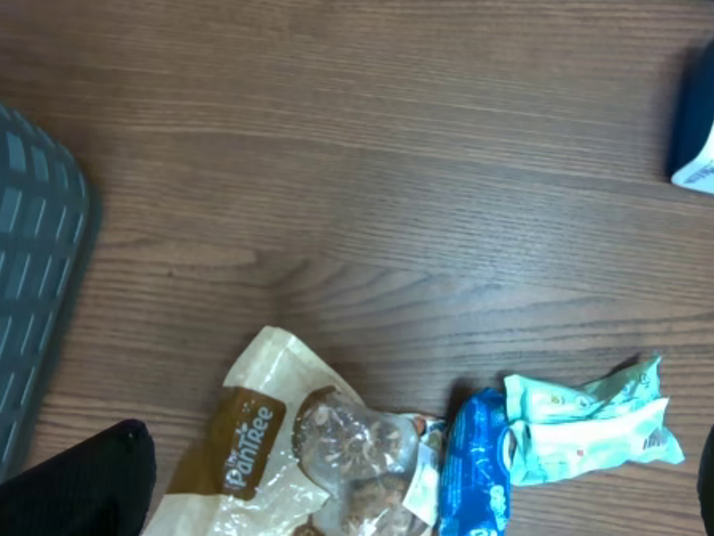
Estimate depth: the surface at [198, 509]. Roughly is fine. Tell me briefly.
The distance between the lens and the surface at [198, 509] is 0.35 metres.
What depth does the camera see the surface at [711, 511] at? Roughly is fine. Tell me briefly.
The camera sees the surface at [711, 511] at a depth of 0.08 metres.
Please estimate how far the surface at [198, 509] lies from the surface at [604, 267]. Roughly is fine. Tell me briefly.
The estimated distance from the surface at [604, 267] to the surface at [198, 509] is 0.34 metres.
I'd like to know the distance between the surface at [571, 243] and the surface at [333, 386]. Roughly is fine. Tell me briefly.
The distance separating the surface at [571, 243] and the surface at [333, 386] is roughly 0.21 metres.
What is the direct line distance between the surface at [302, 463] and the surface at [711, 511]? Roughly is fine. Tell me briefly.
The surface at [711, 511] lies at a distance from the surface at [302, 463] of about 0.31 metres.
